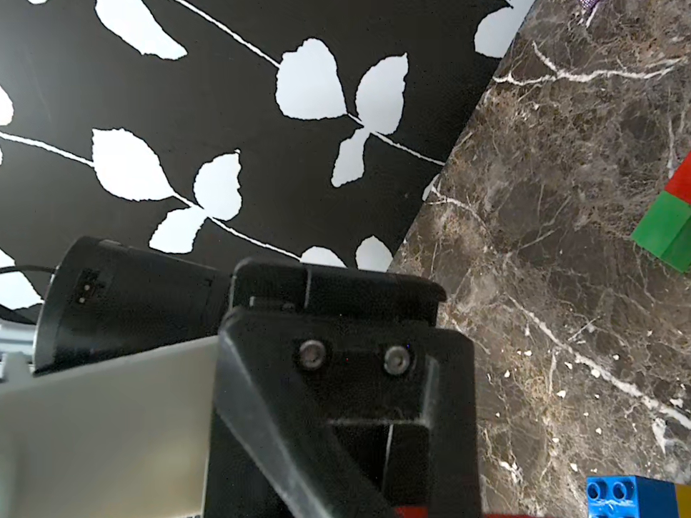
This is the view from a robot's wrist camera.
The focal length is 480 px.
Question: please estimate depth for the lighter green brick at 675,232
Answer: Looks like 290 mm.

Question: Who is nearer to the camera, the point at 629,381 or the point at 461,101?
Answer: Going with the point at 629,381.

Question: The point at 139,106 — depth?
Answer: It's about 654 mm away.

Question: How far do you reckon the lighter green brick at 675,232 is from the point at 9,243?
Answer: They're about 769 mm apart.

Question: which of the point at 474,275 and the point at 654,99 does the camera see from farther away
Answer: The point at 474,275 is the farther one.

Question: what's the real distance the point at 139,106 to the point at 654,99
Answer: Just about 583 mm.

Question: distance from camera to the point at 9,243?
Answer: It's roughly 711 mm from the lens.

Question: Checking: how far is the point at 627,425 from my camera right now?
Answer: 312 mm, roughly.

